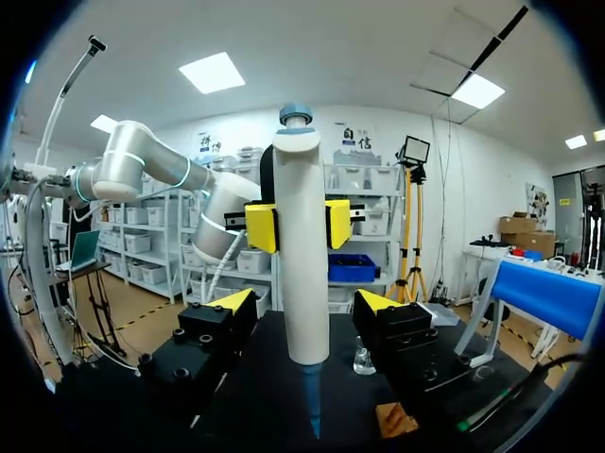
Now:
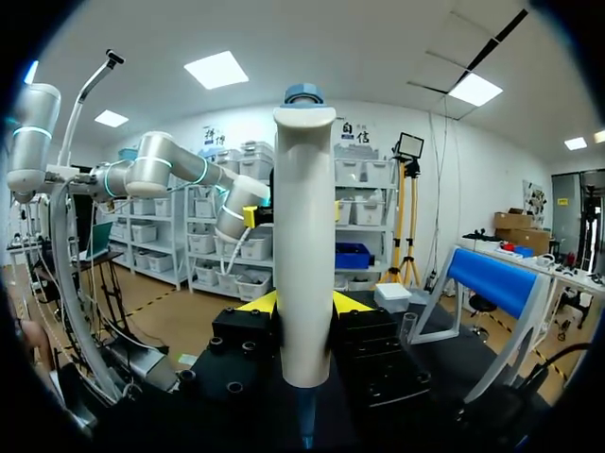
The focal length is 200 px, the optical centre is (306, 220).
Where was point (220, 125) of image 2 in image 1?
[217, 132]
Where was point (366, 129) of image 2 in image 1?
[367, 135]
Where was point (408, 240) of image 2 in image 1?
[415, 249]
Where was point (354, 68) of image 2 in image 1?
[356, 70]
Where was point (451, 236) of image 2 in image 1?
[457, 244]
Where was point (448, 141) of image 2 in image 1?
[452, 145]
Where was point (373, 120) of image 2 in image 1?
[375, 125]
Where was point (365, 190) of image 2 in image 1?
[369, 198]
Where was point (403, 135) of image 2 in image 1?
[408, 138]
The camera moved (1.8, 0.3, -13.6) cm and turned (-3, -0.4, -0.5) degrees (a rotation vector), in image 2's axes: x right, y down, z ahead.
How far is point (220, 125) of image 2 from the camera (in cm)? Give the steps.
Match in image 1: (217, 132)
Lens distortion: too large to triangulate
Estimated depth: about 254.3 cm
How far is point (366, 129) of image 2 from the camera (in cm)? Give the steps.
Match in image 1: (367, 135)
Lens distortion: too large to triangulate
Estimated depth: about 235.4 cm
